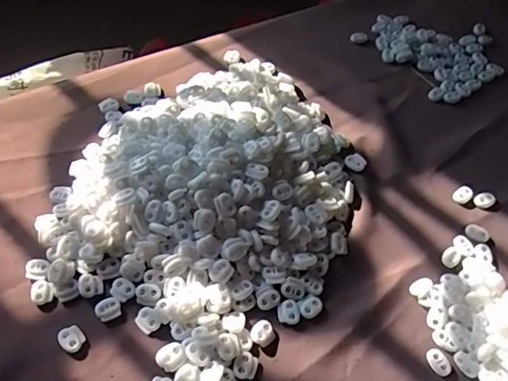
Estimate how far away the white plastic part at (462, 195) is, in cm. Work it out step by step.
Edge pixels: (455, 202), (470, 187)
Actual size ≈ 2.2 cm
Size in pixels = √((470 - 455)² + (202 - 187)²) = 21 px
Focal length ≈ 490 px
Distance = focal length · actual size / size in pixels = 490 · 2.2 / 21 = 51.3 cm
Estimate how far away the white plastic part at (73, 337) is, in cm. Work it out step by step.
Edge pixels: (62, 329), (80, 350)
Actual size ≈ 2.3 cm
Size in pixels = √((80 - 62)² + (350 - 329)²) = 28 px
Distance = focal length · actual size / size in pixels = 490 · 2.3 / 28 = 40.2 cm
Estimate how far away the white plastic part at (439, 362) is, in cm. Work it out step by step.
Edge pixels: (430, 349), (448, 376)
Actual size ≈ 2.7 cm
Size in pixels = √((448 - 430)² + (376 - 349)²) = 32 px
Distance = focal length · actual size / size in pixels = 490 · 2.7 / 32 = 41.3 cm
